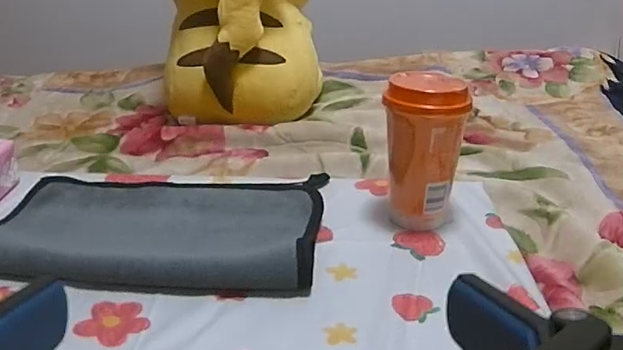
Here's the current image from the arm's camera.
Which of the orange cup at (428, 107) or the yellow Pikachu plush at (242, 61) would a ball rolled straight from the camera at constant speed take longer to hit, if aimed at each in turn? The yellow Pikachu plush
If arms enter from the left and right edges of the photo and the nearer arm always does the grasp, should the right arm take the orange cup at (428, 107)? Yes
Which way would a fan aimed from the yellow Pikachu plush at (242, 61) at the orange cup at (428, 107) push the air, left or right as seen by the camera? Right
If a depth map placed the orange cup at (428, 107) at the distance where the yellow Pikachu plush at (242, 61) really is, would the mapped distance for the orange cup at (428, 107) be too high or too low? Too high
